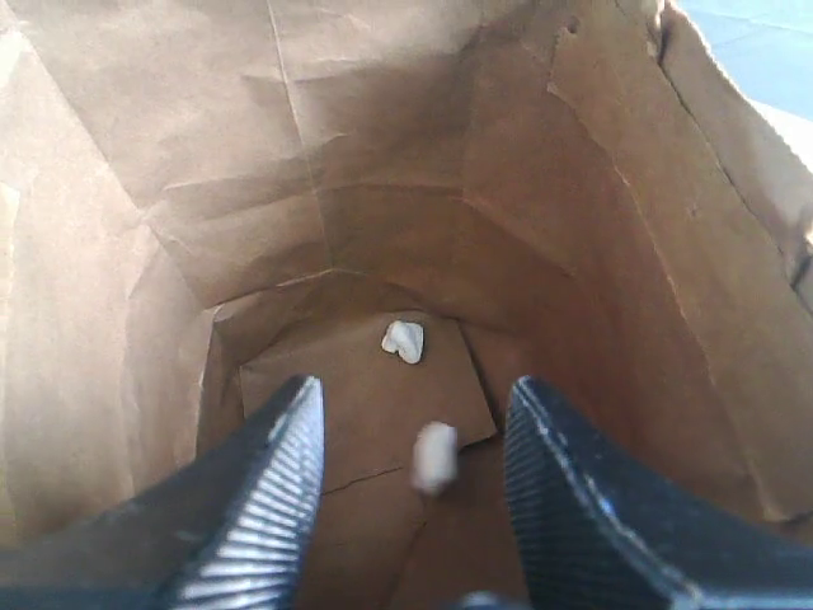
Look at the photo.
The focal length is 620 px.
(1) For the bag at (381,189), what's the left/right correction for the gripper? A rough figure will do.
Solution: left: 1 cm
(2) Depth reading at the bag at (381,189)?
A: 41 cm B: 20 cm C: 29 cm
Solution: C: 29 cm
